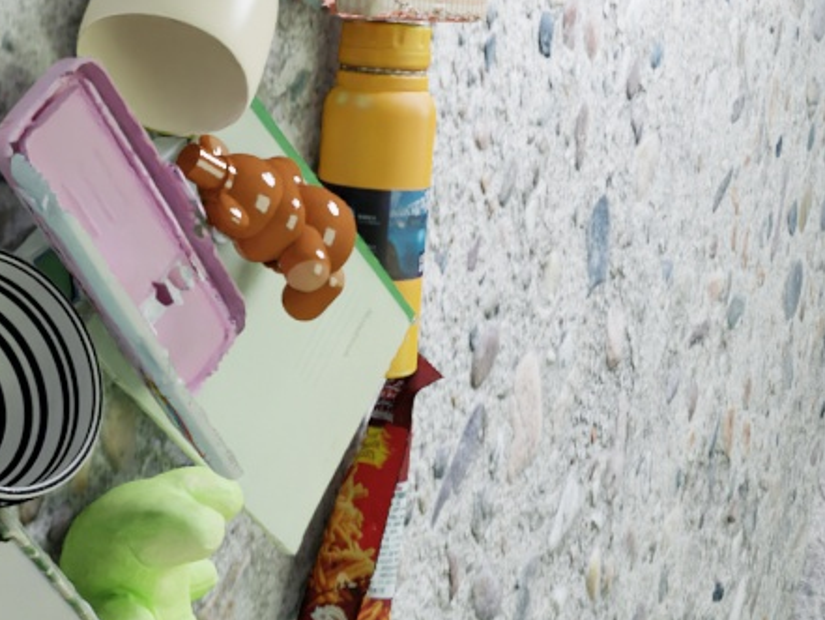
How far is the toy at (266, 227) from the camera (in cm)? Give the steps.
Opposite edges: (196, 137), (338, 297)
Real size across the line of sight ≈ 11.7 cm
Size in the image = sqrt((338 - 196)^2 + (297 - 137)^2) = 214 px
Focal length ≈ 1720 px
Depth = focal length * real size / size in the image = 1720 * 11.7 / 214 = 94.0 cm
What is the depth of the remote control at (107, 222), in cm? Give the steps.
Opposite edges: (37, 131), (153, 294)
Real size across the line of sight ≈ 10.8 cm
Size in the image = sqrt((153 - 37)^2 + (294 - 131)^2) = 200 px
Depth = focal length * real size / size in the image = 1720 * 10.8 / 200 = 92.9 cm
